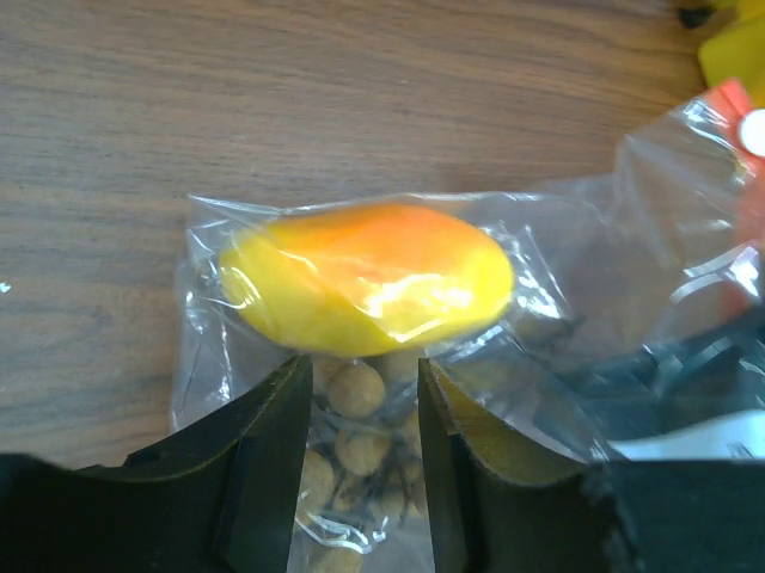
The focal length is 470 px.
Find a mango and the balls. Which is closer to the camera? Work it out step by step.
Mango: pixel (371, 277), depth ≈ 16.5 cm
Balls: pixel (356, 388), depth ≈ 20.6 cm
Comparison: 16.5 < 20.6
Answer: mango
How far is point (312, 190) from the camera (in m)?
0.210
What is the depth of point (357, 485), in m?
0.216
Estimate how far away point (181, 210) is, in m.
0.190
